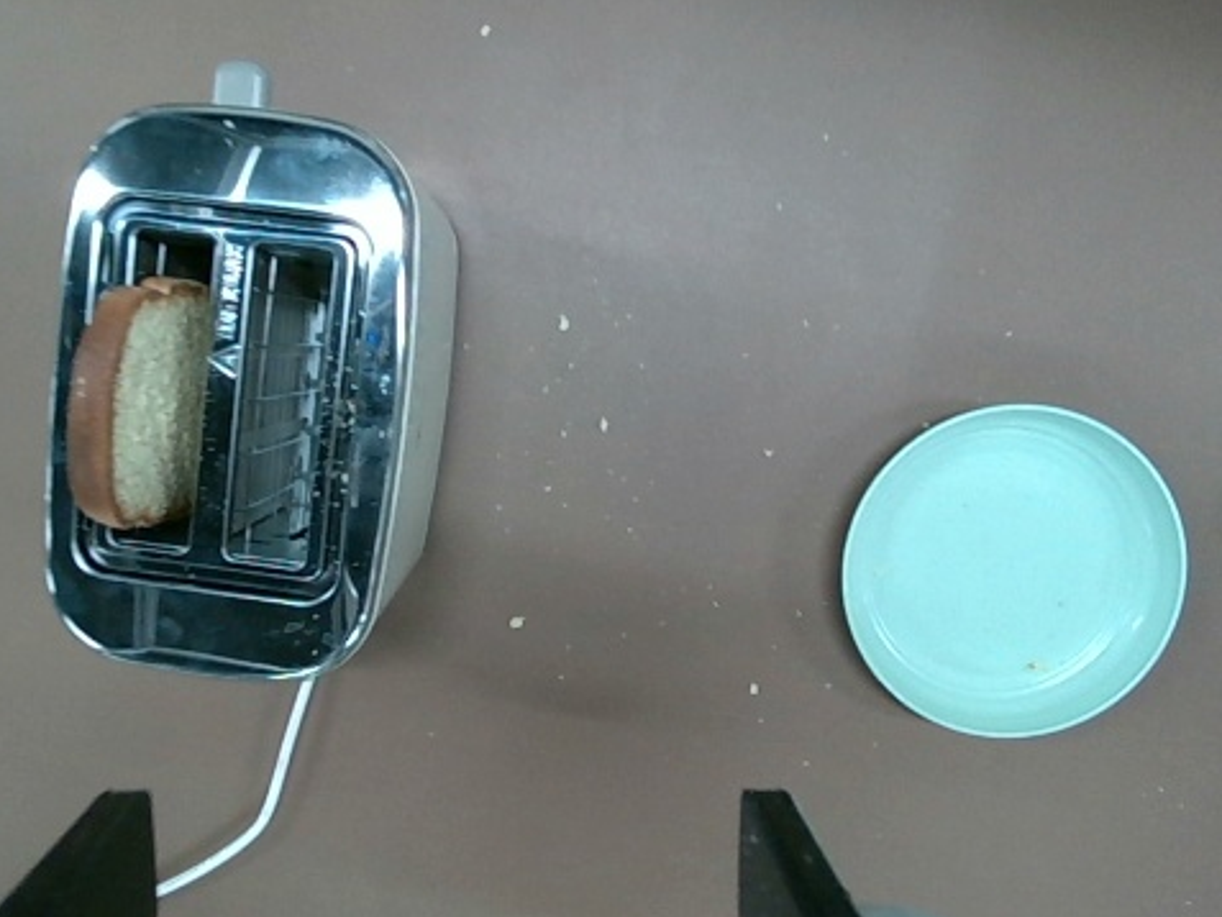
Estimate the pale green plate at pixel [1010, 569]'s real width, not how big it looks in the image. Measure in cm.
Maybe 20.0 centimeters.

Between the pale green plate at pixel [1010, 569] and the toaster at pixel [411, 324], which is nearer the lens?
The toaster, it seems.

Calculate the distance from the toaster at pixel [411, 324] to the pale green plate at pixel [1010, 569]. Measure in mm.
Approximately 402 millimeters.

